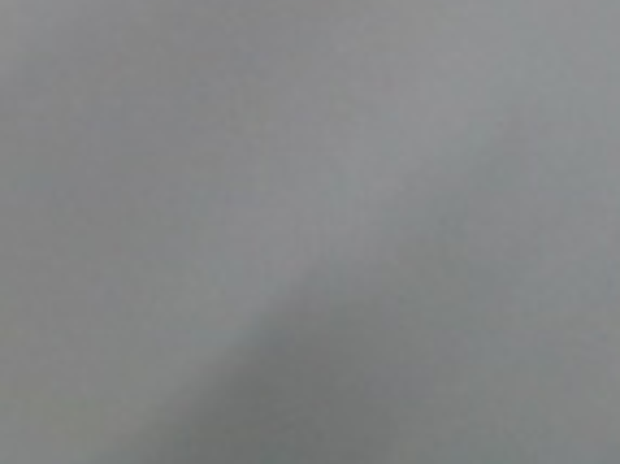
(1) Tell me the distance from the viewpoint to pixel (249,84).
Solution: 17.1 cm from the camera.
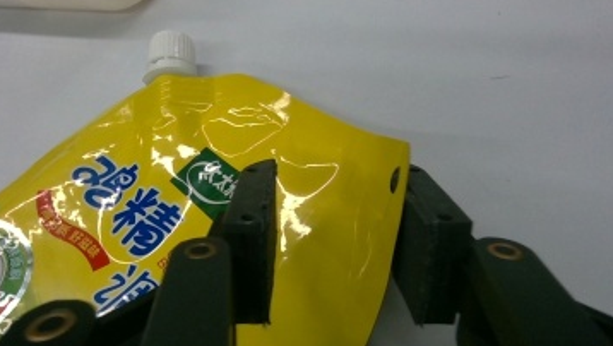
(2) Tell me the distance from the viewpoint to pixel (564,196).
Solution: 11.5 cm from the camera.
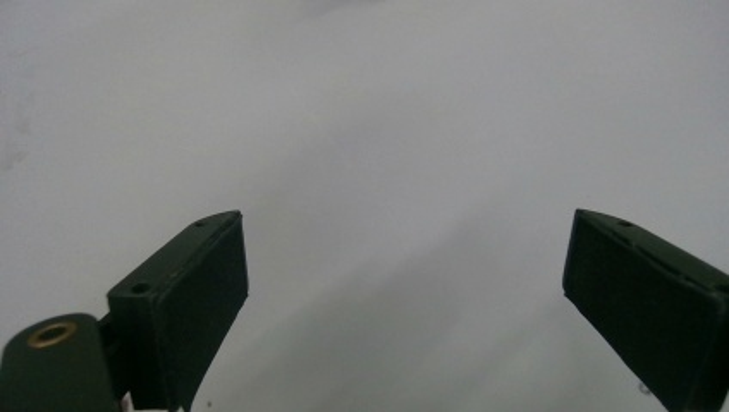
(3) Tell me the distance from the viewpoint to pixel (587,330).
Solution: 12.2 cm from the camera.
